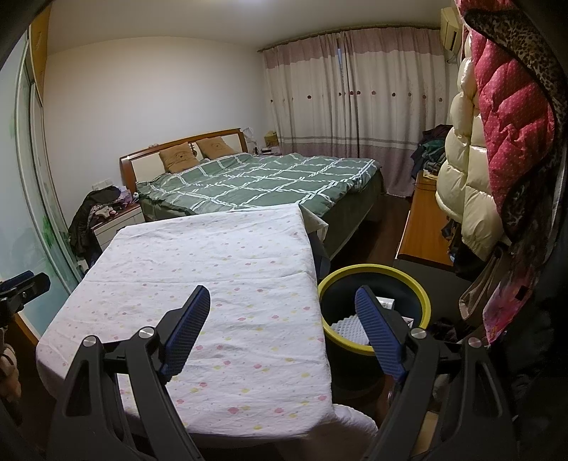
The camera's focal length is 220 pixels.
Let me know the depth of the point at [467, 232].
approx. 0.325 m
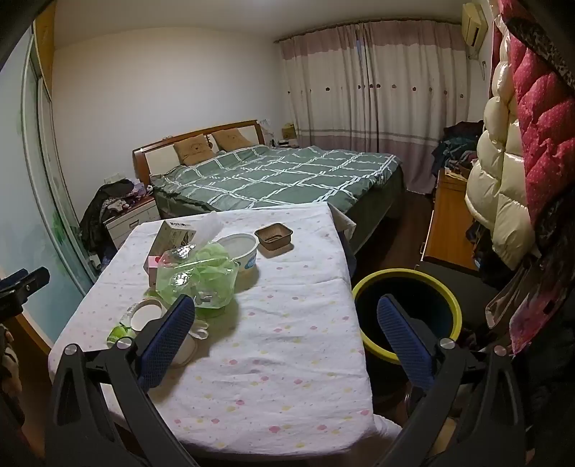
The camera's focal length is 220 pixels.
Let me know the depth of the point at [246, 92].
approx. 2.773 m
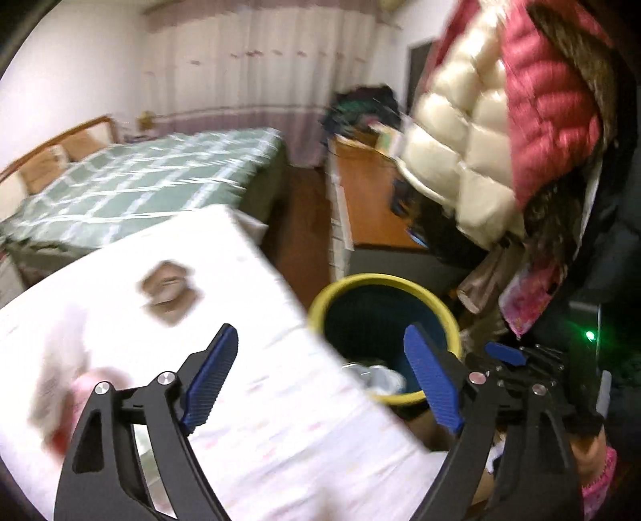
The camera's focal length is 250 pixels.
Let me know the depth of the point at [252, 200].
approx. 1.173 m
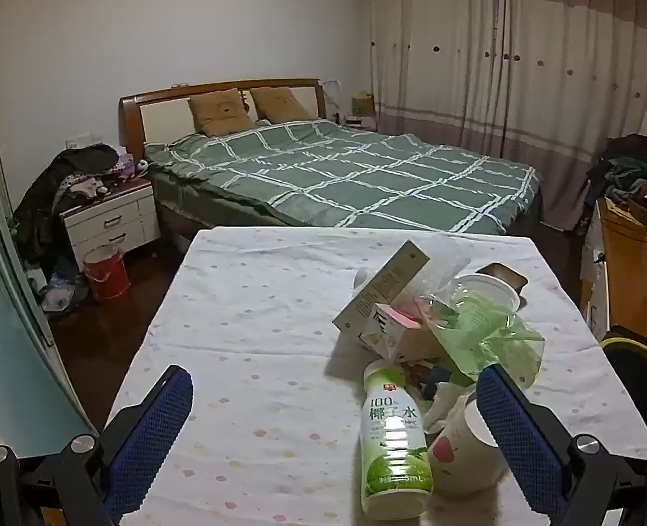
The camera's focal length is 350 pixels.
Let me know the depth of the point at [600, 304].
approx. 0.878 m
